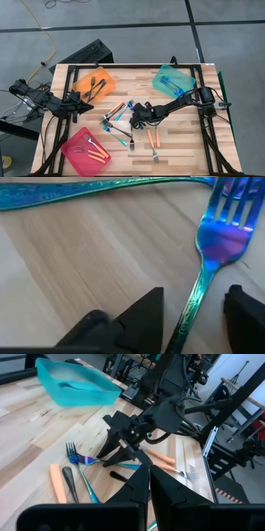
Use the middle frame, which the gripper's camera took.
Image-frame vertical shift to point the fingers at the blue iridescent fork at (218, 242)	up
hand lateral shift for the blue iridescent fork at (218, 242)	right: 0.01 meters
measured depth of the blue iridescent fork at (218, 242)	0.10 meters
